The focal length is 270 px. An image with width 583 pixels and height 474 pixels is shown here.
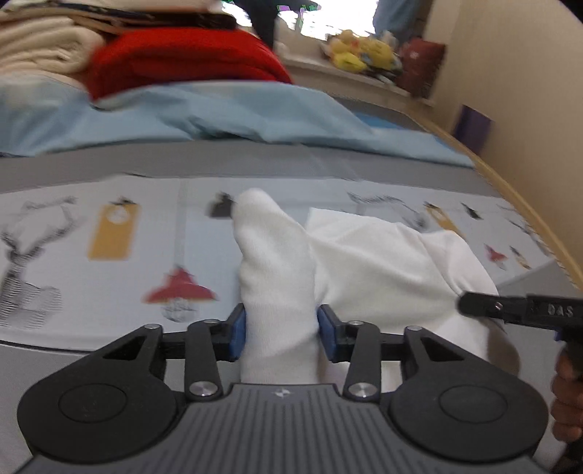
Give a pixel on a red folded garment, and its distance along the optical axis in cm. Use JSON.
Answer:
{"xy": [182, 62], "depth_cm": 51.0}

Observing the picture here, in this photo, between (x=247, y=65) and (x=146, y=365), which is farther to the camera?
(x=247, y=65)

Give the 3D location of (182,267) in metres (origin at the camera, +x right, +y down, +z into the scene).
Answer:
(-0.123, 0.028, 0.304)

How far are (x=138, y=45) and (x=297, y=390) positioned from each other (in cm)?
73.1

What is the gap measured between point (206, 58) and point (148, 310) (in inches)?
22.88

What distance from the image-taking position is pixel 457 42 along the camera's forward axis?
0.928 meters

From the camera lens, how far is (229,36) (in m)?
0.555

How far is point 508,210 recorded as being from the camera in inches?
26.69

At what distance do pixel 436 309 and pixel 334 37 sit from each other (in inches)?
62.64

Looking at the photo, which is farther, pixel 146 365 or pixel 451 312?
pixel 451 312

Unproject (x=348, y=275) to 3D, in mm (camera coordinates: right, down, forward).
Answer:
(41, 20, 174)

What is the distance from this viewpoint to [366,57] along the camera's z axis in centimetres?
111.3

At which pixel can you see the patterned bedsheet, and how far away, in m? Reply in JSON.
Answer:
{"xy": [109, 255], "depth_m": 0.288}

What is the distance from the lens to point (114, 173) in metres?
0.415

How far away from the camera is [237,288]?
29.9 centimetres

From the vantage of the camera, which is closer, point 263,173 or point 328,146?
point 263,173

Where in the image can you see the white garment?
[383,255]

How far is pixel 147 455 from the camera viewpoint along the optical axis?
0.035m

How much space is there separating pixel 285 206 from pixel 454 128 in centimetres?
127.9

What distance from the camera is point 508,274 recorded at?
1.394 ft
